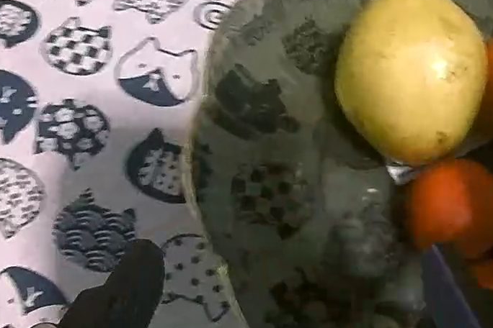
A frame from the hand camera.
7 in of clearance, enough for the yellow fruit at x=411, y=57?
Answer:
yes
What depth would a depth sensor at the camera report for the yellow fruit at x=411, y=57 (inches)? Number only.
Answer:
6.7
